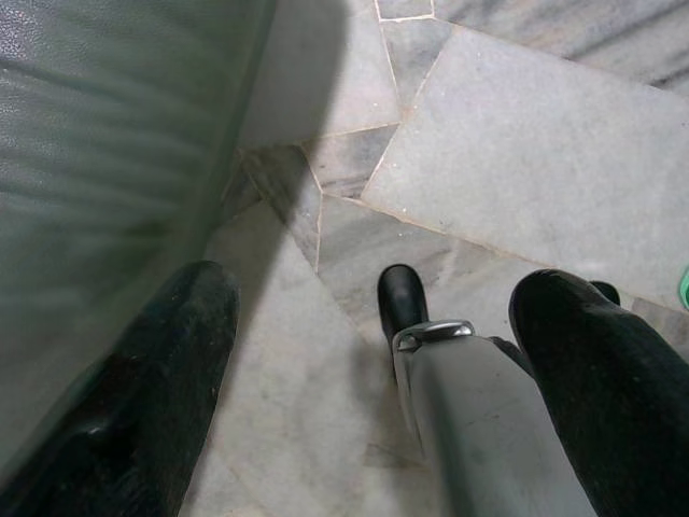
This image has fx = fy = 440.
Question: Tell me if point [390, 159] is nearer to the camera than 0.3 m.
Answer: No

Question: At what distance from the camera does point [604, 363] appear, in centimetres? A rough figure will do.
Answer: About 7 cm

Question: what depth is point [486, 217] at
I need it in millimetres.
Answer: About 647 mm

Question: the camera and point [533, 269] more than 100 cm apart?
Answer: No

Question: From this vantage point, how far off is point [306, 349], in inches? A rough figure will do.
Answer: About 26 in

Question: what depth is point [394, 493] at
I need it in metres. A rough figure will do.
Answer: About 0.68 m

